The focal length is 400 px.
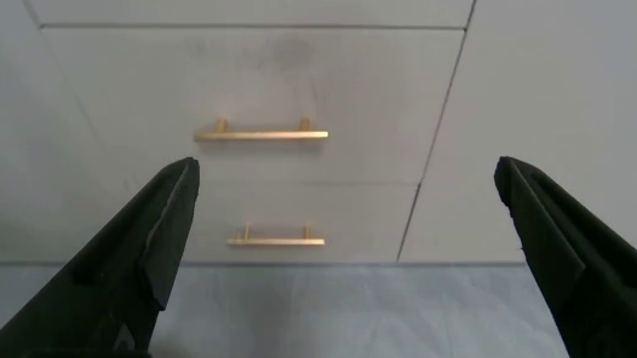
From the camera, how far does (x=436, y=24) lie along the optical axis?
1.291ft

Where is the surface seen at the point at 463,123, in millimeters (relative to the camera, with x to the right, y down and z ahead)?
(186, -71, 506)

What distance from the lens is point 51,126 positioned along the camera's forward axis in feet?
1.587

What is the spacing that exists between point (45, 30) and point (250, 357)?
59.2 centimetres

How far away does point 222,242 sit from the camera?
0.721 metres

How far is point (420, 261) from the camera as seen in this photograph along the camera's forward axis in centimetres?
79.6

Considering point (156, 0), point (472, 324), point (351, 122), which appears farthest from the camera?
point (472, 324)

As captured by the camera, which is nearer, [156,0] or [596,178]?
[156,0]

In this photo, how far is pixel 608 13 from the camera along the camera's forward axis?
15.32 inches

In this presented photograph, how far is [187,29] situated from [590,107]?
0.484 metres

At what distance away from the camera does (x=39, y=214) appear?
648 millimetres

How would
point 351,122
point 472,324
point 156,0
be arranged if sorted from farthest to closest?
point 472,324, point 351,122, point 156,0

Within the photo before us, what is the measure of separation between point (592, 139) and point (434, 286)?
39.0cm

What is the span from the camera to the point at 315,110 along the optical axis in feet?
1.560

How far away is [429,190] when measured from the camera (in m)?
0.621

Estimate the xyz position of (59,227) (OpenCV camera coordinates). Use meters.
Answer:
(-0.450, 0.086, 0.684)

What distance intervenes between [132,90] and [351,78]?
9.69 inches

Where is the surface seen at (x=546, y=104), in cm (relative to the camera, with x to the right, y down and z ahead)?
(28.3, -9.2, 48.5)

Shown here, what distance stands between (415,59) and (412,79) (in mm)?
26

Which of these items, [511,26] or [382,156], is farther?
[382,156]

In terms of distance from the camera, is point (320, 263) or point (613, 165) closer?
point (613, 165)

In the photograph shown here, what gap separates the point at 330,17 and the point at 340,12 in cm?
1.1

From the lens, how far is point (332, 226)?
0.689 m
